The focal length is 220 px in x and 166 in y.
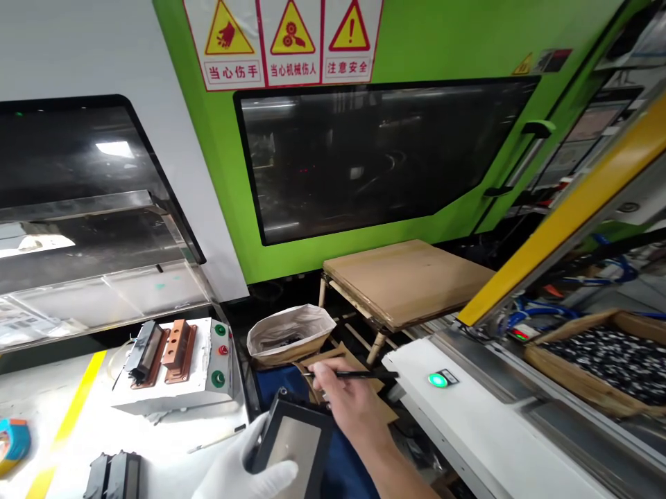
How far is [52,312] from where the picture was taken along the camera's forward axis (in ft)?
1.71

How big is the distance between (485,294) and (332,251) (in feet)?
2.08

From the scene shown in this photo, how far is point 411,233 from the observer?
1.24 m

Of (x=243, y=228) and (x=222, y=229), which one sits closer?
(x=222, y=229)

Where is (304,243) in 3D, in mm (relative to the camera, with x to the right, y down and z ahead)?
(-123, -33, 920)

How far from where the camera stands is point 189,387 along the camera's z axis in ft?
1.73

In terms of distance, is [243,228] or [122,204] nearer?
[122,204]

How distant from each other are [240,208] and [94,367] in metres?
1.06

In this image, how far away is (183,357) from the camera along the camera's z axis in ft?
1.87

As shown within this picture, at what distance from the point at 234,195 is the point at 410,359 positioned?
0.72m

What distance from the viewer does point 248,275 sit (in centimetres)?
88.5

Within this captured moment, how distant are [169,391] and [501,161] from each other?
165.0cm

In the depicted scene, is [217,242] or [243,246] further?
[243,246]

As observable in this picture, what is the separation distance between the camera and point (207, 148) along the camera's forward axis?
51.4 cm

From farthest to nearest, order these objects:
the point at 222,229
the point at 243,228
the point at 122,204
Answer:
the point at 243,228 → the point at 222,229 → the point at 122,204

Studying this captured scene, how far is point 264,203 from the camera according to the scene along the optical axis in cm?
130.6

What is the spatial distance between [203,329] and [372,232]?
902 millimetres

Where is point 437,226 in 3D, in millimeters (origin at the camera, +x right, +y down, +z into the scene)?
(481, -152, 1263)

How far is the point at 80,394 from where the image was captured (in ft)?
1.89

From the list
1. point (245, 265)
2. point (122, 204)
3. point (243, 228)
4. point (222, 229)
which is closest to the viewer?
point (122, 204)

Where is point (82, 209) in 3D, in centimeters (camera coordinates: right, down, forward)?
(-46.4, -10.3, 30.0)

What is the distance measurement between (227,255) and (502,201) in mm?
1446

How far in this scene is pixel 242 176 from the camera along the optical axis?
1.986 ft
